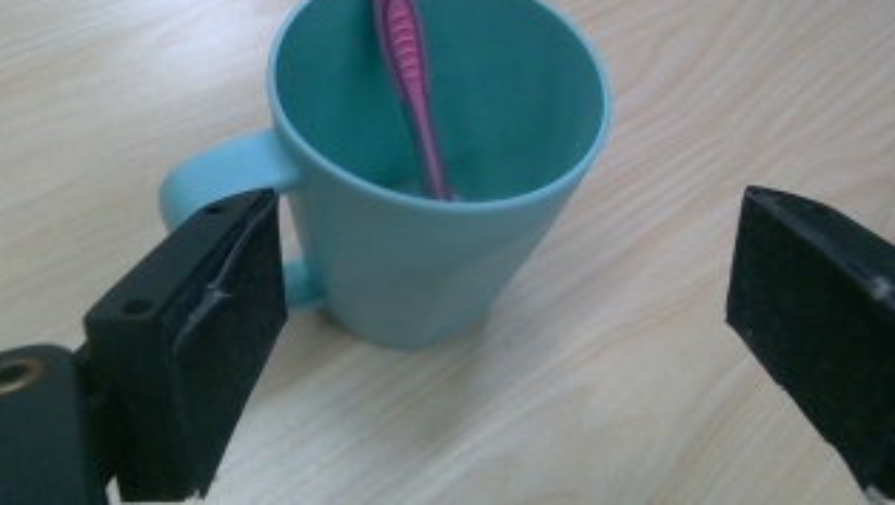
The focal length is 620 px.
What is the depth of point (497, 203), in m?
0.13
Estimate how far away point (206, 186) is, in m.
0.14
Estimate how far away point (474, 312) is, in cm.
20.6
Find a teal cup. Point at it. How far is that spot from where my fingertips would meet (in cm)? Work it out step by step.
Where the fingertips would meet: pixel (500, 227), depth ~ 11.4 cm
Teal cup: pixel (411, 261), depth ~ 15.0 cm
Forward = object depth - fingertip depth = 15.0 - 11.4 = 3.6 cm
Right of the fingertips ~ -1.8 cm
Down from the fingertips ~ 1.1 cm
Total distance = sqrt(forward**2 + right**2 + down**2) = sqrt(3.6**2 + (-1.8)**2 + 1.1**2) = 4.2 cm
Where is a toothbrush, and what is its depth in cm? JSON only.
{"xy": [400, 29], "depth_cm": 17.6}
